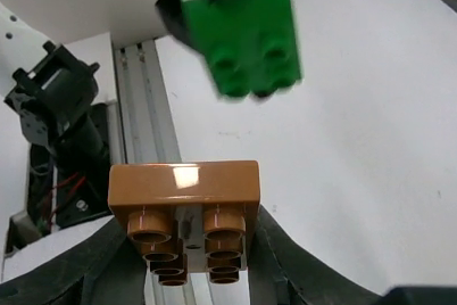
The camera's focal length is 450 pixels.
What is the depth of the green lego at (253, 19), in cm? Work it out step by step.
Physical size ≈ 3.0 cm
Edge pixels: (191, 33), (291, 11)
Apparent size = √((291 − 191)² + (33 − 11)²) = 102 px
Depth = focal length × physical size ÷ apparent size = 450 × 3.0 ÷ 102 = 13.2 cm
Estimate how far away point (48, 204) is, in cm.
52.5
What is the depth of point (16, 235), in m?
0.510
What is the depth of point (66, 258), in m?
0.094
